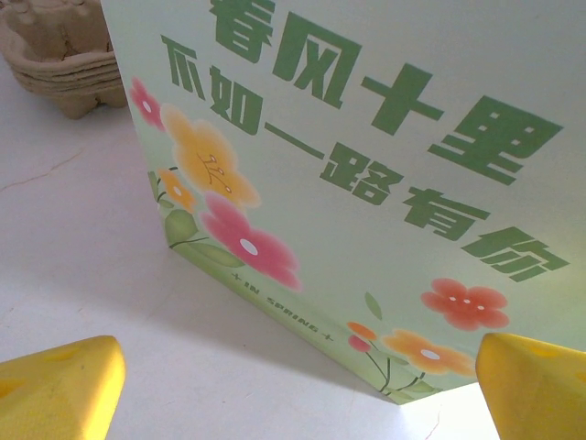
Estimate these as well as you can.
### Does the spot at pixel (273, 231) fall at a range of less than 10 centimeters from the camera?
Nope.

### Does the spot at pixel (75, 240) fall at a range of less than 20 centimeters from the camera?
Nope.

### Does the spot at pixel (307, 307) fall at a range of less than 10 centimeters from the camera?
Nope.

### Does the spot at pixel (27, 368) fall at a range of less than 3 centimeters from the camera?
Nope.

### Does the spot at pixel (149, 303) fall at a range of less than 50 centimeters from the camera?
Yep.

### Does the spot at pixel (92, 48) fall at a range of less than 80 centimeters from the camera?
Yep.

